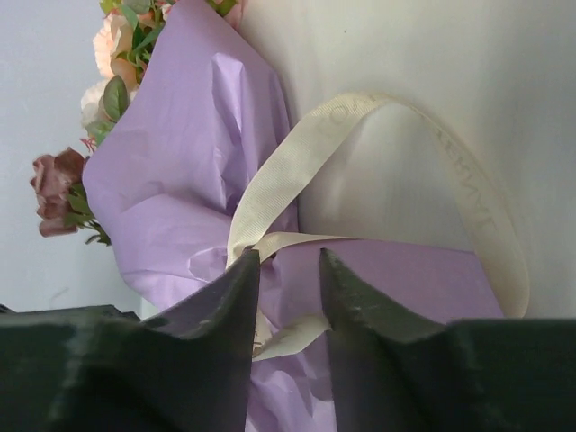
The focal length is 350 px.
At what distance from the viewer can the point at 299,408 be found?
14.9 cm

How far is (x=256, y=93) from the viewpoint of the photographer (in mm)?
224

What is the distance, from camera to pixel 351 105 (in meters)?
0.186

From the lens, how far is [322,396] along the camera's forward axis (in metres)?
0.141

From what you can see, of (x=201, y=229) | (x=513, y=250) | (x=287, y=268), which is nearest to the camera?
(x=513, y=250)

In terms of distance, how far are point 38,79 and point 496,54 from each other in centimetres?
60.1

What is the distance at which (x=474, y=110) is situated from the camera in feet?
0.518

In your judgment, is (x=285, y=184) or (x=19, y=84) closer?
(x=285, y=184)

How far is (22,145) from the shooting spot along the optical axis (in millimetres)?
508

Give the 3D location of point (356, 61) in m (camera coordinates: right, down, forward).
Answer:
(0.040, -0.091, 0.212)

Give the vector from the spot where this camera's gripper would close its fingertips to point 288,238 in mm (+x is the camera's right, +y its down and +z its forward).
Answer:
(0, -3, 31)

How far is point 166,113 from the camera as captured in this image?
0.249 m

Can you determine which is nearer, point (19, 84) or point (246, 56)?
point (246, 56)

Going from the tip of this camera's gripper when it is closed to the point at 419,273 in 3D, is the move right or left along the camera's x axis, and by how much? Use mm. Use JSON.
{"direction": "right", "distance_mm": 58}

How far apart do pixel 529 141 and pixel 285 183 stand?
10.8 centimetres

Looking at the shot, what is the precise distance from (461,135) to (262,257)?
112mm

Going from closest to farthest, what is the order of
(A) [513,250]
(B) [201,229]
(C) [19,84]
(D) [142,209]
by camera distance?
(A) [513,250] < (B) [201,229] < (D) [142,209] < (C) [19,84]

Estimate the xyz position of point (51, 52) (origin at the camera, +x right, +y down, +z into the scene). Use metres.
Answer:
(-0.358, -0.238, 0.520)

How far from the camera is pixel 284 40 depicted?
264 millimetres

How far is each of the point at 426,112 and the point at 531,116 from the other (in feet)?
0.158

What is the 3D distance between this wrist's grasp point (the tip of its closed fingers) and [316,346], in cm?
4.4

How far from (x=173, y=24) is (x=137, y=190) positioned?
0.395ft

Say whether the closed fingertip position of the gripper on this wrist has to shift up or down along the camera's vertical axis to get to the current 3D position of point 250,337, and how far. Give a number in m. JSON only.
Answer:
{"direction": "down", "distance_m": 0.019}

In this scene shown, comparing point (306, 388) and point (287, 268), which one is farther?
point (287, 268)

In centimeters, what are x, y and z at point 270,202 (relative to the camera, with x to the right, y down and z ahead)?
(-1.1, -0.5, 18.0)

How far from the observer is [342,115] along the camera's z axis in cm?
18.5

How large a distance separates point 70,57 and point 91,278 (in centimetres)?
35.3
